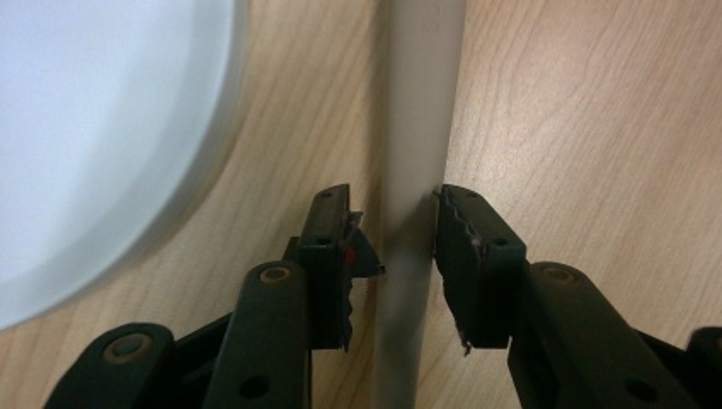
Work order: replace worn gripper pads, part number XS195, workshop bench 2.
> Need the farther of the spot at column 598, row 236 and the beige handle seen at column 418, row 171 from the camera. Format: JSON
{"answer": "spot at column 598, row 236"}
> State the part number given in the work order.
XS195
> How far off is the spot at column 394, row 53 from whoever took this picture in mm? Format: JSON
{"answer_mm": 93}
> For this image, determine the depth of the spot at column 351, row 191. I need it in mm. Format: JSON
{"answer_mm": 123}
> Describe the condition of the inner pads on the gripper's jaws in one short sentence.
The pads look torn and ragged along their edges.
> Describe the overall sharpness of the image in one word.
Soft
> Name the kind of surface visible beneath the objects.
A light wood-grain tabletop
